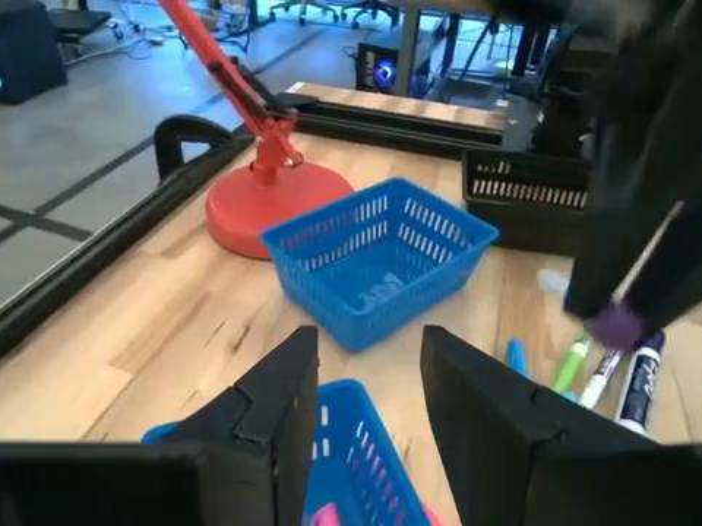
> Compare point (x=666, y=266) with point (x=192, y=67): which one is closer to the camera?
point (x=666, y=266)
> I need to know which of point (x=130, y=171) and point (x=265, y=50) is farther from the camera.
point (x=265, y=50)
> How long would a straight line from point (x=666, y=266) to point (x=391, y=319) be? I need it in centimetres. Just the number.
20.7
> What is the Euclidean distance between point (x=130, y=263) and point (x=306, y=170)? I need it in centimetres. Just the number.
19.7
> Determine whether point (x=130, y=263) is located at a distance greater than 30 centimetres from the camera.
yes
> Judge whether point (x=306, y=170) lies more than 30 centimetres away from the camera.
yes
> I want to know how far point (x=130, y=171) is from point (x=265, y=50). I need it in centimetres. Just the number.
184.1
